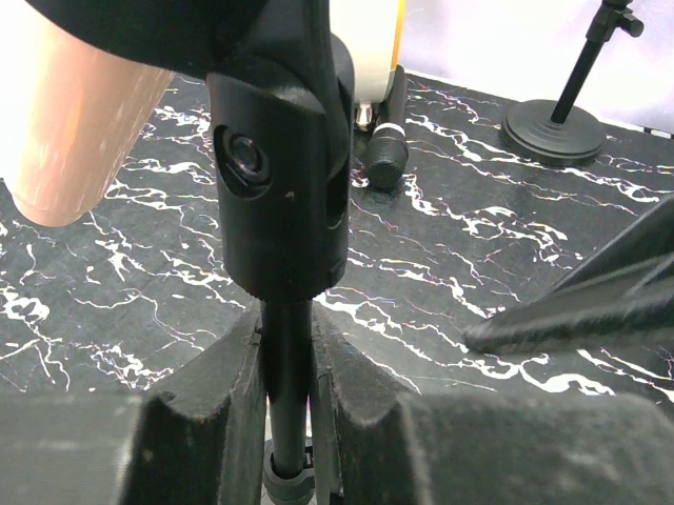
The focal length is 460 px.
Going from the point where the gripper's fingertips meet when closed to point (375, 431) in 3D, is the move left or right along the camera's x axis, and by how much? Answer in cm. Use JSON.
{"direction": "right", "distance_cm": 2.0}

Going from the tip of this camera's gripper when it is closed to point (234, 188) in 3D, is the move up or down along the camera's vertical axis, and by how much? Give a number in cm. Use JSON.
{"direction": "up", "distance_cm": 2.9}

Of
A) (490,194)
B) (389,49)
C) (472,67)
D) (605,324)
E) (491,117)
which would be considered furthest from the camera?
(472,67)

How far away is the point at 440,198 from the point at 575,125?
0.663 feet

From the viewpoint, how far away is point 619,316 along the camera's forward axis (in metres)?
0.110

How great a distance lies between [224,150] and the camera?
2.63 inches

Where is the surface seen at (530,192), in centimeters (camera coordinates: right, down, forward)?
(20.2, -6.4, 49.8)

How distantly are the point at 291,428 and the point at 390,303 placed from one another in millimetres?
289

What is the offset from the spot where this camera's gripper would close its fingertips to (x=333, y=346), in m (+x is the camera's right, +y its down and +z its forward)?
(0.015, 0.002, -0.046)

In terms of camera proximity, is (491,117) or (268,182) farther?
(491,117)

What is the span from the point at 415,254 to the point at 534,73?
36.7cm

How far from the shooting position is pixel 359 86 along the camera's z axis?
49.5cm

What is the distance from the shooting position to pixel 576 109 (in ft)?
1.889

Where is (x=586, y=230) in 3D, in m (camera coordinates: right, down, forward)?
(0.242, -0.021, 0.466)

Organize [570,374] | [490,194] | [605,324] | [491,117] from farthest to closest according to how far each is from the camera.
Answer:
1. [491,117]
2. [490,194]
3. [570,374]
4. [605,324]

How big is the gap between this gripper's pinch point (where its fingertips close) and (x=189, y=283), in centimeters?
27.9

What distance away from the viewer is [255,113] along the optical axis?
60 mm

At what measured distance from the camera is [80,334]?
1.188 ft

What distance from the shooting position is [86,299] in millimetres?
386

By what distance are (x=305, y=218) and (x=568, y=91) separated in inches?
21.59

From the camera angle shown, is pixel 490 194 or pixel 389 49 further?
pixel 490 194

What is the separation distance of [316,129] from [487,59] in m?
0.672

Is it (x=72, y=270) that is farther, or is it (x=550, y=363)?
(x=72, y=270)

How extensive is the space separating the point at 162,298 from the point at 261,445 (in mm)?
320

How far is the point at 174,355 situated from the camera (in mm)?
356

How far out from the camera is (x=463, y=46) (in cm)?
65.1

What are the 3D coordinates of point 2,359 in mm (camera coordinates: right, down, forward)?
(-273, 87, 344)
